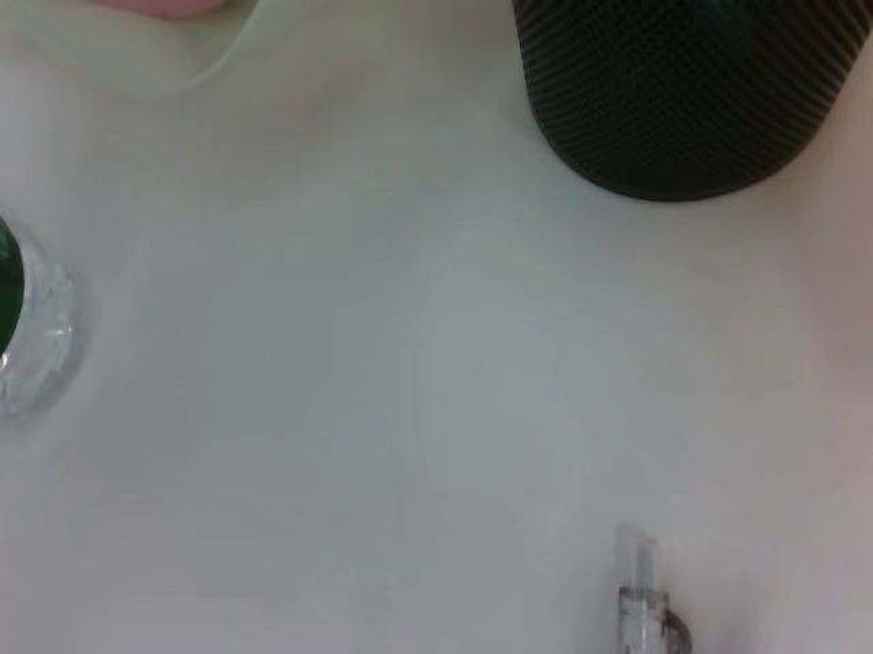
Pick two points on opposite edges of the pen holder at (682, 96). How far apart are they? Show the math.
True size ~ 7.1 cm
Edges: (529, 100), (834, 100)
Size in the image = 834 - 529 = 305 px
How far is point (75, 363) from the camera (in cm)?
23.4
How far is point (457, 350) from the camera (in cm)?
21.3
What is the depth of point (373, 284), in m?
0.222
